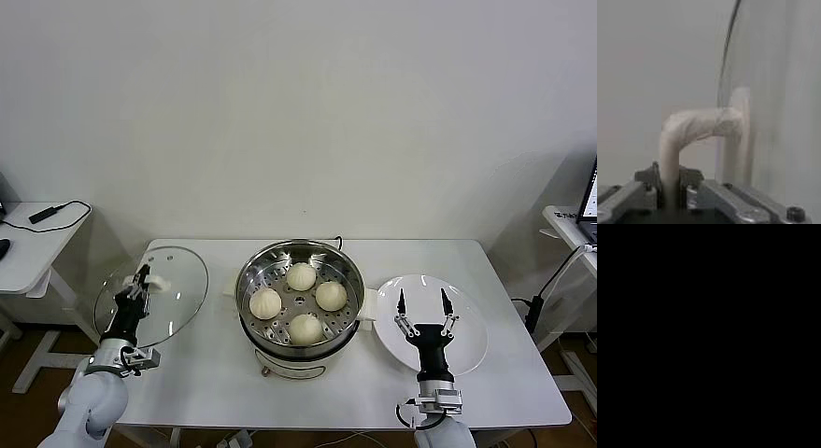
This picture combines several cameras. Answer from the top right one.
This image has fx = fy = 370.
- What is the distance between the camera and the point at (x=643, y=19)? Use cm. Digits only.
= 47.6
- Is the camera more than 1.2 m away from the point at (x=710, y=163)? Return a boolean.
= False
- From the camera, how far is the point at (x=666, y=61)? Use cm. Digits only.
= 49.0
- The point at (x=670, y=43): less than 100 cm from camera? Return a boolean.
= True
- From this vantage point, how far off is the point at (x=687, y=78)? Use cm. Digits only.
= 50.1
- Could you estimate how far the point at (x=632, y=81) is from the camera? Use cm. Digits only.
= 48.2
